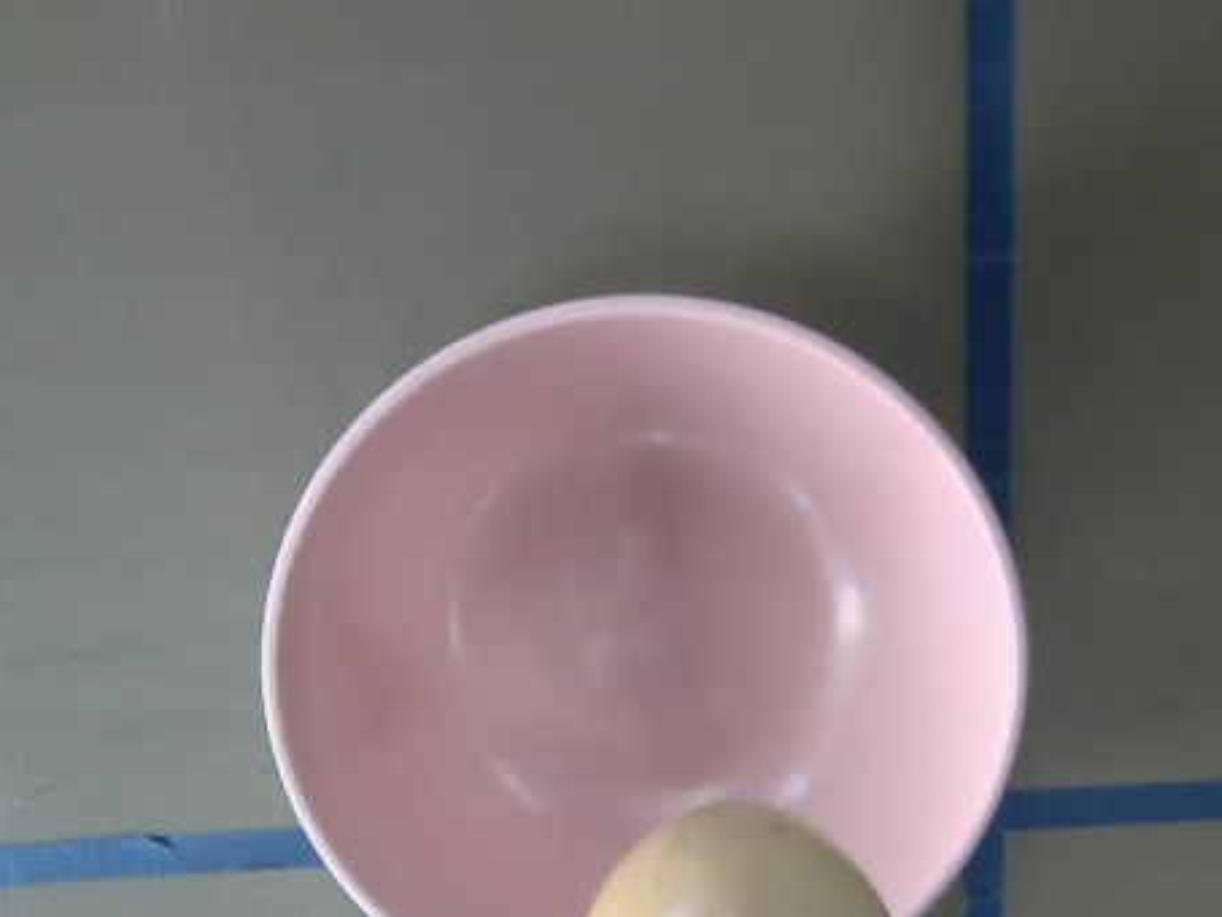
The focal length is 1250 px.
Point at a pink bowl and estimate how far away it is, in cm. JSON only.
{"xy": [643, 562], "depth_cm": 26.1}
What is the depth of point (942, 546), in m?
0.226
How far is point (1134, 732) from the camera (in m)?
0.279
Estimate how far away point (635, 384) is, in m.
0.228
